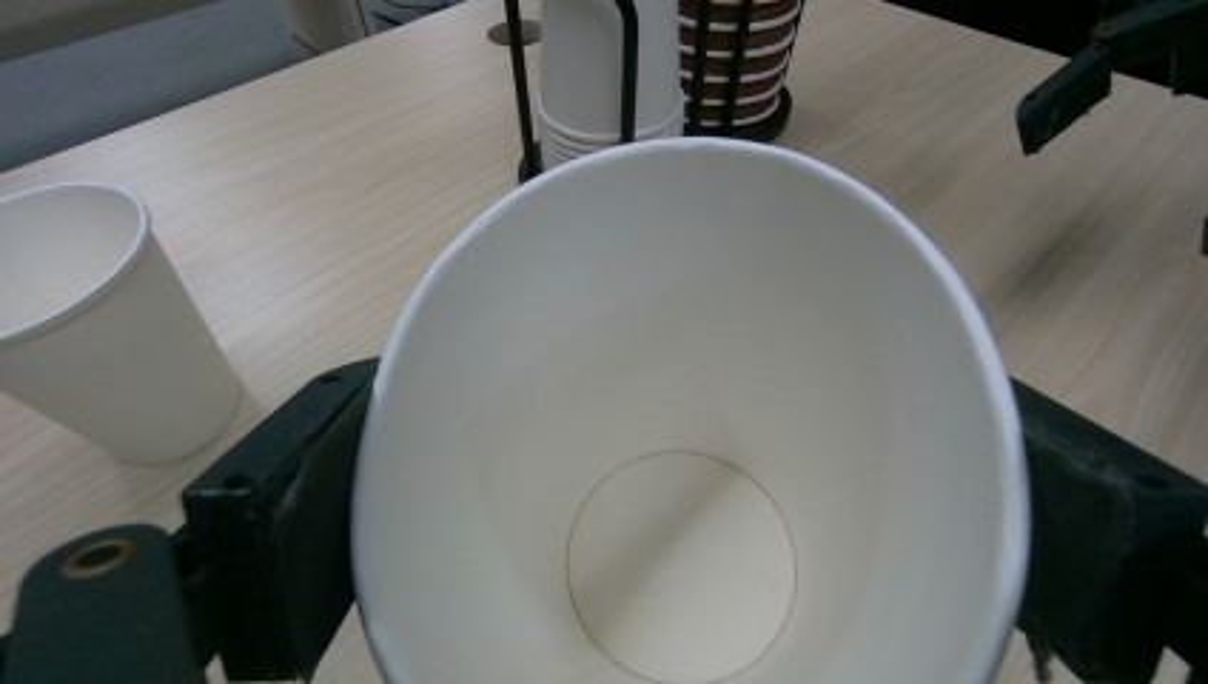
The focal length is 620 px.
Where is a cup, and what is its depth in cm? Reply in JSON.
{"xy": [115, 363], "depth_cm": 20.6}
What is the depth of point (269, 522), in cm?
6.1
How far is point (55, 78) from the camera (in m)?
1.943
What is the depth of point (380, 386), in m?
0.079
